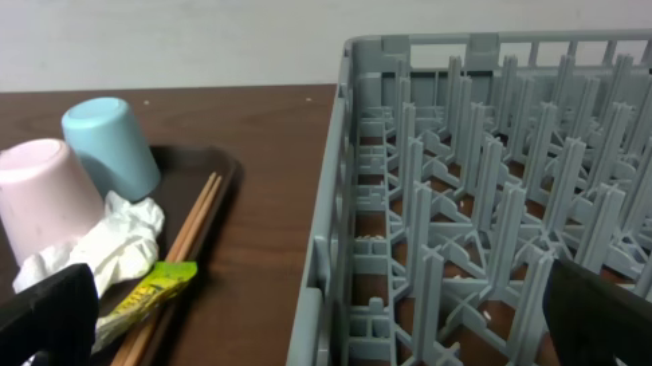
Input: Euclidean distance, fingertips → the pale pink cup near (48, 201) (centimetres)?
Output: 29.1 cm away.
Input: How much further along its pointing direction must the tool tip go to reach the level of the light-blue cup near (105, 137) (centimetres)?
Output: 26.4 cm along the approach axis.
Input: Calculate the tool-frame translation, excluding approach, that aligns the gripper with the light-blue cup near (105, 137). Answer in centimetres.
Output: The gripper should go 18.8 cm to the left and 8.0 cm down.
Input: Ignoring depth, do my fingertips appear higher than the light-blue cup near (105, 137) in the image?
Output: No.
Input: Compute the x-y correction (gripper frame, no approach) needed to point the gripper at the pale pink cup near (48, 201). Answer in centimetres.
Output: To center the pale pink cup near (48, 201) on the tool axis, the gripper moves 19.8 cm to the left and 9.7 cm down.
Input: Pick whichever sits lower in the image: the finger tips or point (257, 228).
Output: In the image, the finger tips appear lower than point (257, 228).
